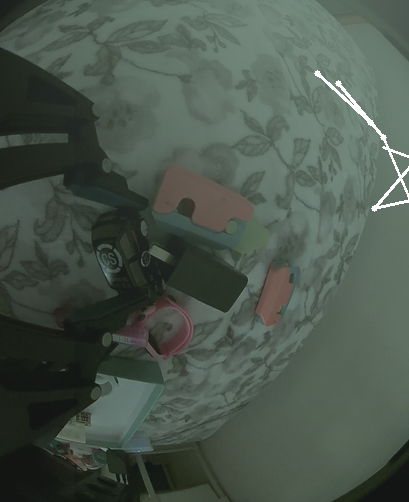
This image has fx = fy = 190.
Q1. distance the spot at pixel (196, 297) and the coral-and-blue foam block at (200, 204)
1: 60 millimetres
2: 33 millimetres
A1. 1

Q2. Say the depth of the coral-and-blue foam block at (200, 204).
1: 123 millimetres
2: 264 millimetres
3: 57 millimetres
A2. 1

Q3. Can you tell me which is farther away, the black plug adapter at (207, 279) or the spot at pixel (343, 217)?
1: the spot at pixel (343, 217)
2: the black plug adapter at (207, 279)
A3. 1

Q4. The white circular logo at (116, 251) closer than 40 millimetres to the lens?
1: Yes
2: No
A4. 2

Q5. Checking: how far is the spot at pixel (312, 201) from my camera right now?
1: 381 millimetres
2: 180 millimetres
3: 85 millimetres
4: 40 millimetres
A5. 2

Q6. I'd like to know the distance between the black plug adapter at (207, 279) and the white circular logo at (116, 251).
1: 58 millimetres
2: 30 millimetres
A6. 1

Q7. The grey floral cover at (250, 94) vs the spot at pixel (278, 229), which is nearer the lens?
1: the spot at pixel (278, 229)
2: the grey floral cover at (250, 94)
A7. 2

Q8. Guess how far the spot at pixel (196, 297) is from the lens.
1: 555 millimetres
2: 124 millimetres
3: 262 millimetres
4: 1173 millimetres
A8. 2

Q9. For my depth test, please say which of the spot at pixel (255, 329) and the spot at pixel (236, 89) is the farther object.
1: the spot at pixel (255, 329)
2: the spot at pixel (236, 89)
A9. 1

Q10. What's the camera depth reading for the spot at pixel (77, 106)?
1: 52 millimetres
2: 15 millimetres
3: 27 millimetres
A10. 1

